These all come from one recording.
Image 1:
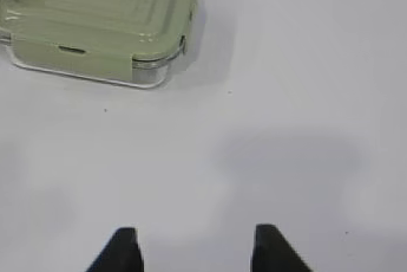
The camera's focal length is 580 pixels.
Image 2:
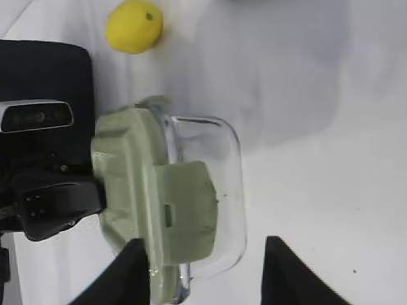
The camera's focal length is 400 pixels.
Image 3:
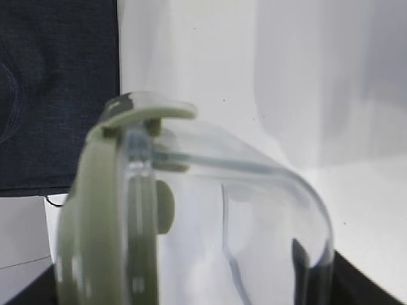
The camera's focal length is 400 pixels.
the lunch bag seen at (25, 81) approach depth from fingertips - 0.298 meters
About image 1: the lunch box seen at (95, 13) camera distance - 0.417 meters
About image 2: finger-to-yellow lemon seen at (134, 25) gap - 0.337 meters
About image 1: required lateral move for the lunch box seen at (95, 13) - Left
